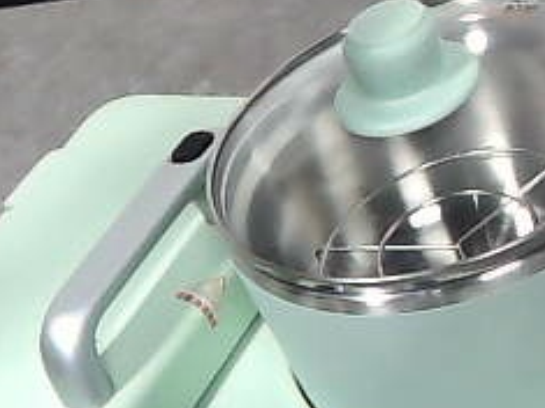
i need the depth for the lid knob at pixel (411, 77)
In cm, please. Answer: 33.5 centimeters
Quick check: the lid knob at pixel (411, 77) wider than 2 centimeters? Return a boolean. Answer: true
